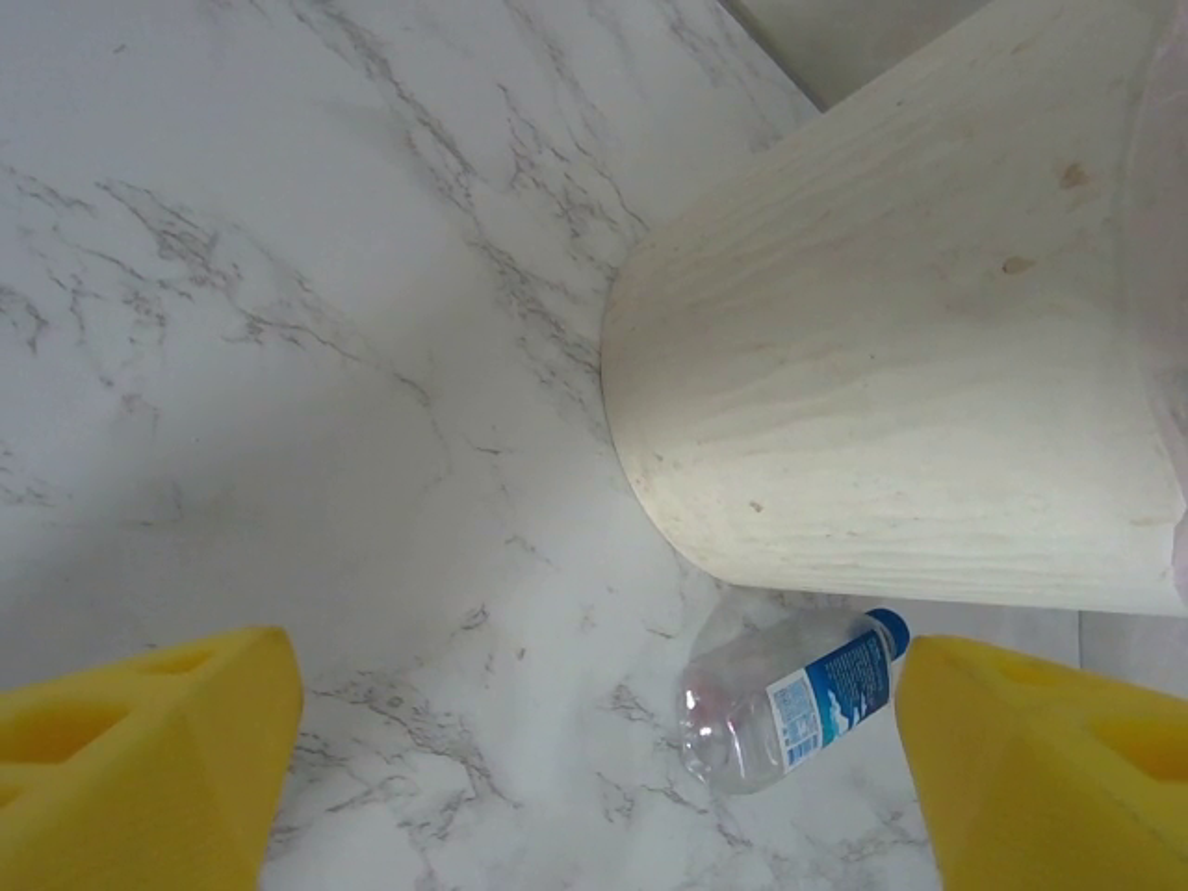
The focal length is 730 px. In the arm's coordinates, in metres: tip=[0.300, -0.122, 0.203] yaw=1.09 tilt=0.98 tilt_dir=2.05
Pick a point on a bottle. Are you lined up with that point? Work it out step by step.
Bottle: pixel (769, 697)
Where the gripper would land if lowered straight down: (223, 629)
Error right in the image ≈ 0.219 m
Error up in the image ≈ -0.029 m
Image right, in the arm's axes = (cos(yaw), sin(yaw)) = (cos(1.09), sin(1.09)) = (0.462, 0.887)
Image up, in the arm's axes = (-sin(yaw), cos(yaw)) = (-0.887, 0.462)
Move = error right × image right + error up × image up = 0.219 × (0.462, 0.887) + (-0.029) × (-0.887, 0.462) = (0.127, 0.181) m
New position = tip + move = (0.300, -0.122) + (0.127, 0.181) = (0.427, 0.059) m
Distance to move = √(0.127² + 0.181²) = 0.221 m
Lined up (within 0.02 m)? 0.221 ≥ 0.02, so no
